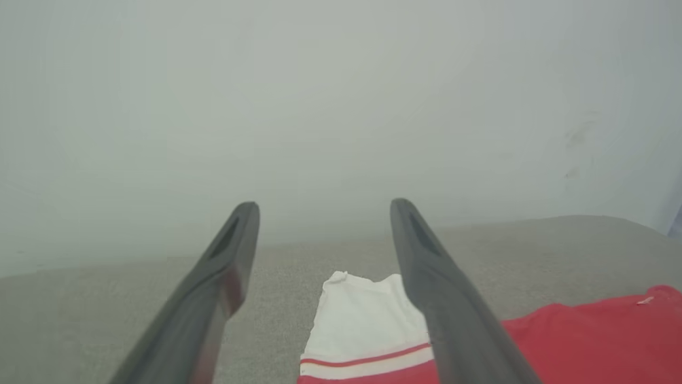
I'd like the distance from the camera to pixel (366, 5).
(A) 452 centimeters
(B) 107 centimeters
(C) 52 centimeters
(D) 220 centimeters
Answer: C
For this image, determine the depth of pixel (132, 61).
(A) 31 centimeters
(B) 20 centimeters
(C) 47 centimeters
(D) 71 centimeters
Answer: C
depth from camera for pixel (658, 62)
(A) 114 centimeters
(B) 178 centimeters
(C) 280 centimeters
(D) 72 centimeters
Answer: D
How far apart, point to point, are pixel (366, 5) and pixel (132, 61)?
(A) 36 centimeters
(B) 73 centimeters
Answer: A
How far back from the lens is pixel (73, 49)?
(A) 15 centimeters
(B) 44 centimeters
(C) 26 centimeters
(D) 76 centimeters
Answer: B
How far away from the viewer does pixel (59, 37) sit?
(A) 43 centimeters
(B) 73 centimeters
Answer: A
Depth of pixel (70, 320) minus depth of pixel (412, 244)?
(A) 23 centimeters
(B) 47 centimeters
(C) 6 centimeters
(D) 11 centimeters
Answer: A
